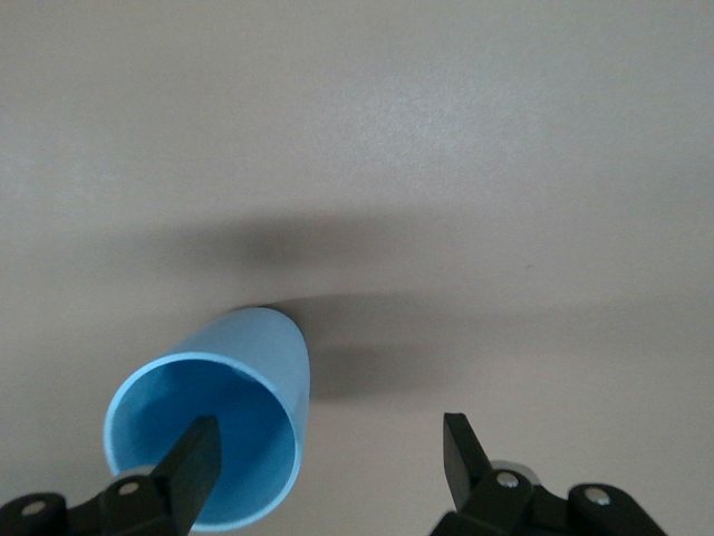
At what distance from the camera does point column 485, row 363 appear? I'd say 26.7 centimeters.
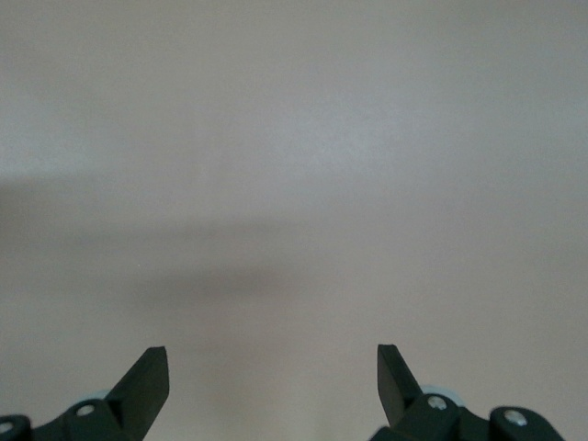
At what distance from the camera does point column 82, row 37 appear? I'd say 57.1 centimeters.
